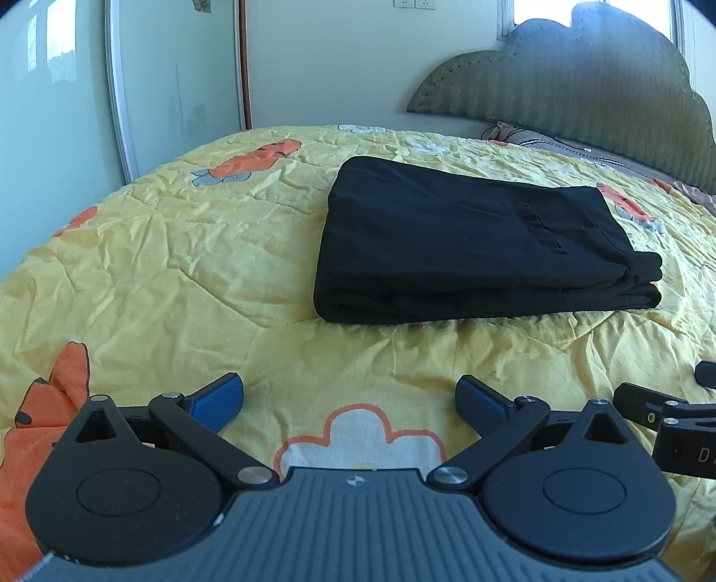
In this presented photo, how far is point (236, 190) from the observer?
34.8cm

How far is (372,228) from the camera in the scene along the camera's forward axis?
0.733 feet

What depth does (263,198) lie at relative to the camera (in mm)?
330

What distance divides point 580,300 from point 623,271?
0.053 meters

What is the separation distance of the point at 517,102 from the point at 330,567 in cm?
157.9

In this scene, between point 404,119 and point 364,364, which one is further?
point 404,119

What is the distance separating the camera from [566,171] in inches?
20.82

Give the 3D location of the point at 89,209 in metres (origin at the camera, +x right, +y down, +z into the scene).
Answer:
(-0.339, -0.118, 0.317)

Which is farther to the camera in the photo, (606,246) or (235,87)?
(235,87)

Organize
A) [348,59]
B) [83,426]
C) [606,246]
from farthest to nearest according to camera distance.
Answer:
1. [348,59]
2. [606,246]
3. [83,426]

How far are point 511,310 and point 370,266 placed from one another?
0.288ft

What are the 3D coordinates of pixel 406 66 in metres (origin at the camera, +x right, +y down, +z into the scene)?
(0.223, -1.002, 1.152)

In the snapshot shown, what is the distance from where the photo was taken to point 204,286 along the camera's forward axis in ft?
0.684

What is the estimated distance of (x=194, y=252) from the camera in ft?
0.790

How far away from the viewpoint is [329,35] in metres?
1.108

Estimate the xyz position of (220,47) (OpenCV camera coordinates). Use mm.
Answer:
(-554, -1058, 1006)

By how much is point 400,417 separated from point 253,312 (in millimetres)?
105

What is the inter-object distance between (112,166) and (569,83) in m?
1.754

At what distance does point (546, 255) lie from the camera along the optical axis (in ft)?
0.660

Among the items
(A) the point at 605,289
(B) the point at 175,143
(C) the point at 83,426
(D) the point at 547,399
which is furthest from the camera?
(B) the point at 175,143

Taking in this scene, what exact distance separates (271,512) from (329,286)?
13.4 cm

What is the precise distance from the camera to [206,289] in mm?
206

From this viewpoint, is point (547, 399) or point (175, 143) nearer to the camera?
point (547, 399)
